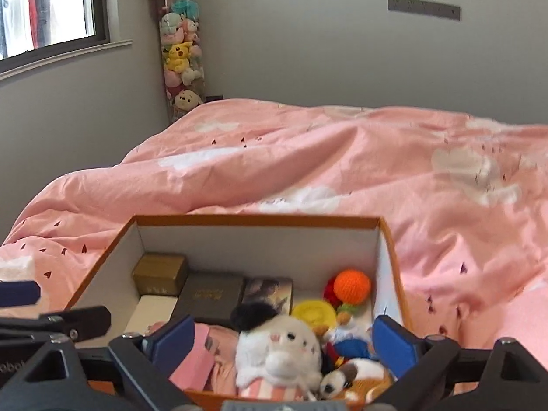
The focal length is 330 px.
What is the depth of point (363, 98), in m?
1.794
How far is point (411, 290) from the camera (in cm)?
40.1
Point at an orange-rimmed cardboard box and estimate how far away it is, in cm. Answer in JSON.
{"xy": [305, 249], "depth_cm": 37.4}
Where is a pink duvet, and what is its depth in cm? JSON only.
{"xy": [514, 227], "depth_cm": 46.7}
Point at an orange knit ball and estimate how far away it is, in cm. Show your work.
Pixel: (351, 286)
Edges: (333, 287), (371, 287)
Size in the image = 371 - 333 = 38 px
True size ≈ 4.2 cm
Depth = focal length × true size / size in the image = 330 × 4.2 / 38 = 36.5 cm
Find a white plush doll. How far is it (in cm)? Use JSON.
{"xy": [279, 351], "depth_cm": 25.7}
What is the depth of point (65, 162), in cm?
129.8
